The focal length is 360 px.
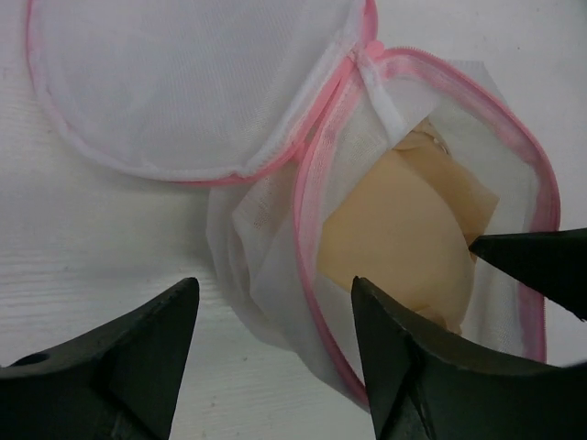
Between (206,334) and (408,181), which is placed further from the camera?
(206,334)

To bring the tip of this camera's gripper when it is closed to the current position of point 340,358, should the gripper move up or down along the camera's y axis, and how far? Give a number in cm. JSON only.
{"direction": "down", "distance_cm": 2.8}

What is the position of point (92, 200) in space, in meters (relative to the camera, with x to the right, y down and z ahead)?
(-0.112, -0.012, 0.191)

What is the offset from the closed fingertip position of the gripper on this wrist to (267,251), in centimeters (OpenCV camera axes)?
(-0.6, -1.2, 1.0)

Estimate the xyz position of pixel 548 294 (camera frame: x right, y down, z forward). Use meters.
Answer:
(0.131, 0.038, 0.187)

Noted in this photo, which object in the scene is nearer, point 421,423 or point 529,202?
point 421,423

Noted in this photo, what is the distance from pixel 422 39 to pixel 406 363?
26.2cm

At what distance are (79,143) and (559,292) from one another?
0.26 metres

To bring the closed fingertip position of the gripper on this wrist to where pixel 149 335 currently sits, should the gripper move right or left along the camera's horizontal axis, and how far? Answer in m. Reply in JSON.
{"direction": "left", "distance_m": 0.031}

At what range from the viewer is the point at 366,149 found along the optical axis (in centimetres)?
17.0

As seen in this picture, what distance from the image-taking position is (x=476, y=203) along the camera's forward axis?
20.0cm

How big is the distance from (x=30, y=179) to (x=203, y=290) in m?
0.11

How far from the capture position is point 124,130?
193 mm

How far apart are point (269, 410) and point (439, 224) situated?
178mm

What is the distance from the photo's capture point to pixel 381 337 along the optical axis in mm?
102

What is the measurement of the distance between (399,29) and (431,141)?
10.5cm

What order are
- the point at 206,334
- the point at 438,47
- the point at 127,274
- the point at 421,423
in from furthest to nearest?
the point at 438,47 → the point at 206,334 → the point at 127,274 → the point at 421,423

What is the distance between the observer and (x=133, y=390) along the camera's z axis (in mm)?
84

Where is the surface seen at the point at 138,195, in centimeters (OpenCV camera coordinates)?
(-9.1, -1.5, 20.0)

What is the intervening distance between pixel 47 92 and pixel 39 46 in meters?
0.02

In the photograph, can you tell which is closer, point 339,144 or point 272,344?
point 339,144

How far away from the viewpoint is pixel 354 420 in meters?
0.29

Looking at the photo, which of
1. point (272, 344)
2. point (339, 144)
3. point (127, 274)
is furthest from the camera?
point (272, 344)

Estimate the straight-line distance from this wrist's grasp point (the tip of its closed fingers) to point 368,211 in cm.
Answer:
6.1

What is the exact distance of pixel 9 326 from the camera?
0.18 meters

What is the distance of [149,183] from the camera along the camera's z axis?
0.20m

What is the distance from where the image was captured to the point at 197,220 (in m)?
0.22
